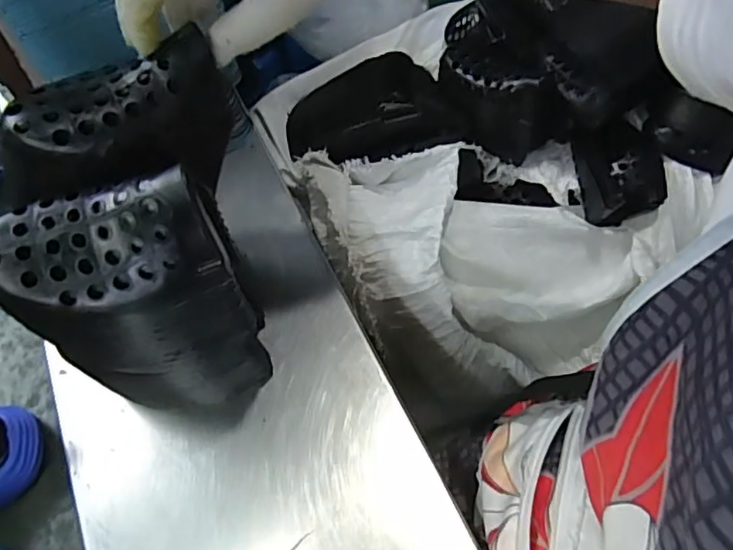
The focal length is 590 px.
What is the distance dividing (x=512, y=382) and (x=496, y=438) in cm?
25.0

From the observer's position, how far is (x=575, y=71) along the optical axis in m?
0.650

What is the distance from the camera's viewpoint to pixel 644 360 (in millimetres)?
259

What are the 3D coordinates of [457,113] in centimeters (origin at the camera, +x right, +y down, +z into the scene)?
(10.1, -17.9, 65.3)

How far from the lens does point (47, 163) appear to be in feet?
1.041

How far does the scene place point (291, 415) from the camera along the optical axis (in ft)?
1.459

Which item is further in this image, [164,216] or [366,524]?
[366,524]

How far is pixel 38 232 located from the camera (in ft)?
1.007

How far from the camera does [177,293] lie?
0.328 metres

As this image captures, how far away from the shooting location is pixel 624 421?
0.880ft

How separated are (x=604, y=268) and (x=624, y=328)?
43.0 centimetres

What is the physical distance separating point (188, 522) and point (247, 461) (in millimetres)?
54

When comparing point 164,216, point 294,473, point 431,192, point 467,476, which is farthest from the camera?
point 431,192

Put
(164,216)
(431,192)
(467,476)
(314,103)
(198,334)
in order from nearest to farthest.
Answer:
1. (164,216)
2. (198,334)
3. (467,476)
4. (431,192)
5. (314,103)

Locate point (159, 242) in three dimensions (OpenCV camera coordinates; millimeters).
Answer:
(-107, -17, 310)

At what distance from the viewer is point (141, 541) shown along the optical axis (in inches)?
15.99

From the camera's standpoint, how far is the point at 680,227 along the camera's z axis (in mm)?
650

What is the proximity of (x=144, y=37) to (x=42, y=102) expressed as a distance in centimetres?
6.4

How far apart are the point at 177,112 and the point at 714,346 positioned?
28.5cm

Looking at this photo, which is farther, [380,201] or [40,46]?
[380,201]

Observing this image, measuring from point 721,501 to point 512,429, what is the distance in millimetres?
258

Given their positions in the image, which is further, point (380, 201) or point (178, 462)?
point (380, 201)

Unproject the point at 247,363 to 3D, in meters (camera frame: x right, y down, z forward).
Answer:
(-0.086, 0.064, 0.432)
